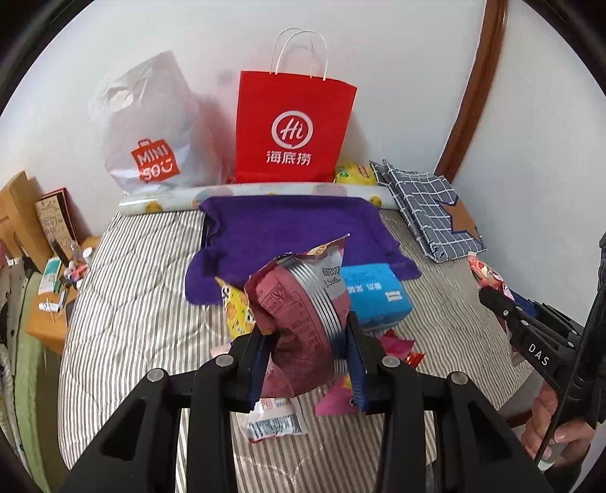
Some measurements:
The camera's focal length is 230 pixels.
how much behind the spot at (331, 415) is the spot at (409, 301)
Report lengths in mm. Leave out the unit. 68
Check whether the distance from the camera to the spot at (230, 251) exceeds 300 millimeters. Yep
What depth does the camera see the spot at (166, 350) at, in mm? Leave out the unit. 240
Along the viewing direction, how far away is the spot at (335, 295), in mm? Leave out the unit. 103
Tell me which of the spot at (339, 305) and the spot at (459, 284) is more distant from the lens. spot at (459, 284)
